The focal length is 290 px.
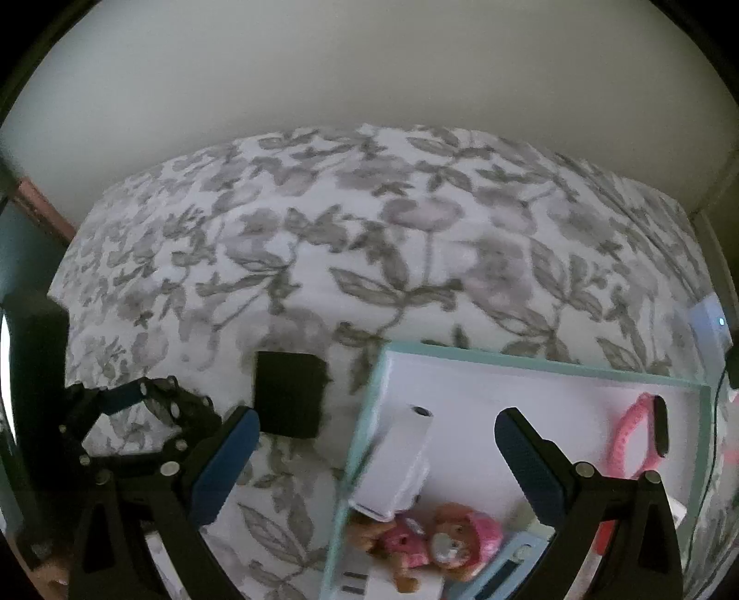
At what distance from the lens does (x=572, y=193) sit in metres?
0.22

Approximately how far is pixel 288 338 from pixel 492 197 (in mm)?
212

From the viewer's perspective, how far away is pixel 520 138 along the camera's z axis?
27.7cm

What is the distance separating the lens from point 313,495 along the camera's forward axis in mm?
157

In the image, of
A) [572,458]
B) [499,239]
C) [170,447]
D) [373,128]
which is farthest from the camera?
[373,128]

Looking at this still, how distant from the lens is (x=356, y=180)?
9.90 inches

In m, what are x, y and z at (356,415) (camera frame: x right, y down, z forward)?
(-0.012, 0.057, 0.173)

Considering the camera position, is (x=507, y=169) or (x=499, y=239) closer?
(x=499, y=239)

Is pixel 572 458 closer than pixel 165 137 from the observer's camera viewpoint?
Yes

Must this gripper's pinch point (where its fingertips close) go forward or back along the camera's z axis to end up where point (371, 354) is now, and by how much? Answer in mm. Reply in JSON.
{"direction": "forward", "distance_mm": 58}

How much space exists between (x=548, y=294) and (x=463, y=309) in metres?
0.07

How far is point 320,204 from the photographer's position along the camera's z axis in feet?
0.80

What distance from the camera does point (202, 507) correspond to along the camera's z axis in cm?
5.6

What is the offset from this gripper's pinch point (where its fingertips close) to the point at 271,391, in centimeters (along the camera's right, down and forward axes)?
(-6.2, 0.3, 2.9)

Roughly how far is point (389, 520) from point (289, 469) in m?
0.08

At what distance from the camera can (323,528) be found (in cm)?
14.8

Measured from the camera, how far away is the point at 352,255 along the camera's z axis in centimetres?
21.3

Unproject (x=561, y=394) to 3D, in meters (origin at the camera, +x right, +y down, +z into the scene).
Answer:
(0.124, 0.046, 0.156)

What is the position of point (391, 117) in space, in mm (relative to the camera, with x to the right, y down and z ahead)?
(22, -272, 299)

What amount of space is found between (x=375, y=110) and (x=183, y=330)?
1.129 feet

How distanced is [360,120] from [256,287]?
10.75 inches

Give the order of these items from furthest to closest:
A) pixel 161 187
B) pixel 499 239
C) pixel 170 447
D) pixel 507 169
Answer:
pixel 161 187 > pixel 507 169 > pixel 499 239 > pixel 170 447

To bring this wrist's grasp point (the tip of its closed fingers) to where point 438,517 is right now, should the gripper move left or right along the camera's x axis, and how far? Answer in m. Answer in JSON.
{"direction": "right", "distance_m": 0.034}

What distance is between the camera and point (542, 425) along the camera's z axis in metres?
0.15

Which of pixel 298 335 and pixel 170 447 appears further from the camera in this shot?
pixel 298 335

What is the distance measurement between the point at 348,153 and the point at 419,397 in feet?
0.85

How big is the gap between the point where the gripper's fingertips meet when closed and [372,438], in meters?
0.05
